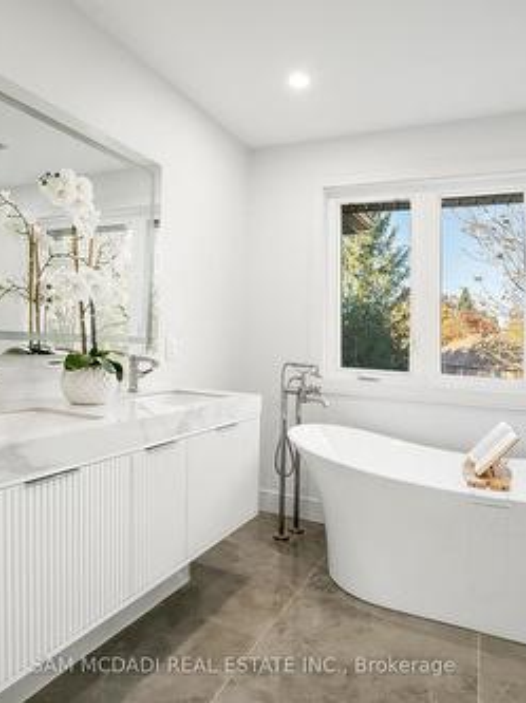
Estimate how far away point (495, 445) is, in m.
2.416
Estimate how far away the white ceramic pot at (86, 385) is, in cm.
189.1
